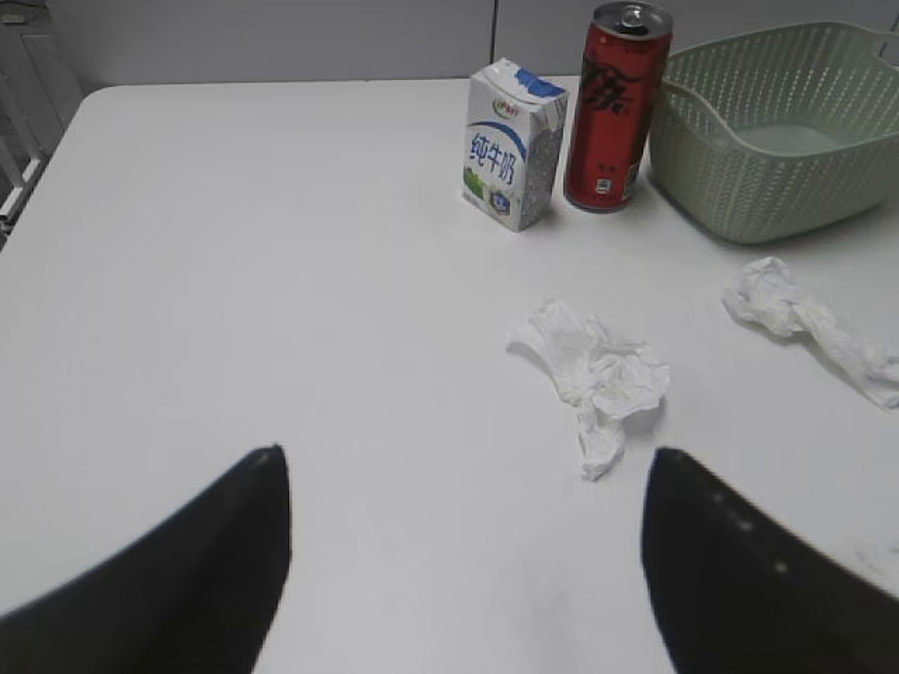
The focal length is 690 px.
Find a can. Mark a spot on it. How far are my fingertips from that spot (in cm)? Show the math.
Where the fingertips would meet: pixel (466, 503), depth ≈ 12.0 cm
Can: pixel (628, 35), depth ≈ 45.6 cm
Ahead = object depth - fingertip depth = 45.6 - 12.0 = 33.6 cm
Right of the fingertips ≈ 11.3 cm
Down from the fingertips ≈ -21.7 cm
Straight-line distance = sqrt(ahead^2 + right^2 + down^2) = sqrt(33.6^2 + 11.3^2 + (-21.7)^2) = 41.6 cm
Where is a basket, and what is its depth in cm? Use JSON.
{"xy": [776, 136], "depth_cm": 61.4}
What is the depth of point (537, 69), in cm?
71.2
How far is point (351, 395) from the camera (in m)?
0.433
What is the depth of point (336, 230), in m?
0.540
